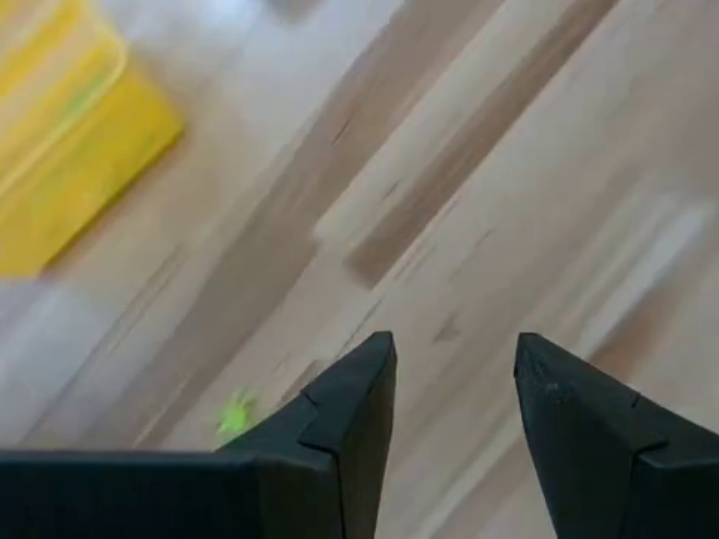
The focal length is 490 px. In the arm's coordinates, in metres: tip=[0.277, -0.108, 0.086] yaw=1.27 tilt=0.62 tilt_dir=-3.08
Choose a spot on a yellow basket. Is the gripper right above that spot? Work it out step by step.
Yellow basket: at (86, 129)
Where the gripper would land: (498, 370)
Error right in the picture ≈ -0.180 m
Error up in the picture ≈ 0.108 m
Picture right, in the arm's axes = (cos(yaw), sin(yaw)) = (cos(1.27), sin(1.27)) = (0.296, 0.955)
Picture up, in the arm's axes = (-sin(yaw), cos(yaw)) = (-0.955, 0.296)
Move = error right × picture right + error up × picture up = -0.180 × (0.296, 0.955) + 0.108 × (-0.955, 0.296) = (-0.156, -0.140) m
Target = tip + move = (0.277, -0.108) + (-0.156, -0.140) = (0.121, -0.248) m
Distance to move = √((-0.156)² + (-0.140)²) = 0.210 m
Lined up (within 0.02 m)? 0.210 ≥ 0.02, so no
